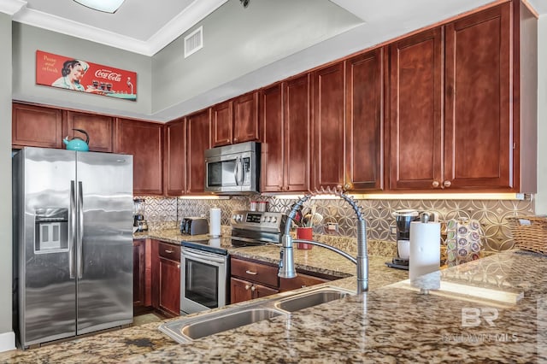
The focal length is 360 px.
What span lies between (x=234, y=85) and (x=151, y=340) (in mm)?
2475

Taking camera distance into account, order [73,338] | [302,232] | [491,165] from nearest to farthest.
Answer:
[491,165], [302,232], [73,338]

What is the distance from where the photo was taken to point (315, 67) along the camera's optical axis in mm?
2672

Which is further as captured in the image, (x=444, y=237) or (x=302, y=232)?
(x=302, y=232)

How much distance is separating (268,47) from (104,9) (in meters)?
1.08

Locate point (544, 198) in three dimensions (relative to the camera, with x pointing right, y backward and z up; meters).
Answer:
(1.45, -1.95, -0.09)

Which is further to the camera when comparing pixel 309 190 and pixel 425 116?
pixel 309 190

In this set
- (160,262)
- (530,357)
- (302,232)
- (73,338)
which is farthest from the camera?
(160,262)

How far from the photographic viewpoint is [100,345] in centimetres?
92

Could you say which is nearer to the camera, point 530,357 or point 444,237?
point 530,357

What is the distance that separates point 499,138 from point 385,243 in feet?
3.40

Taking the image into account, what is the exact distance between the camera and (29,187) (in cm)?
308

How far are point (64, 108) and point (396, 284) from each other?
3.85 meters

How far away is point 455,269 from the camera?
1.49 metres

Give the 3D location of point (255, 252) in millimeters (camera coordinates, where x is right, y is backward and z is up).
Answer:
(-133, -2635, -511)

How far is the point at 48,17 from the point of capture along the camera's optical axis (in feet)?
11.3

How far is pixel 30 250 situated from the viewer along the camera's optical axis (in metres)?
3.06

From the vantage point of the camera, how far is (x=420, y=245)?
1637 millimetres

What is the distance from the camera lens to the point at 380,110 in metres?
2.26

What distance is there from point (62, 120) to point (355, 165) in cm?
315

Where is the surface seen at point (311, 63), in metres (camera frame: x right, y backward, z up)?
(0.27, -2.61, 0.85)

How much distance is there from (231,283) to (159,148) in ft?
7.97

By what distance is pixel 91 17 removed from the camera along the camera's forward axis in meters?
3.49
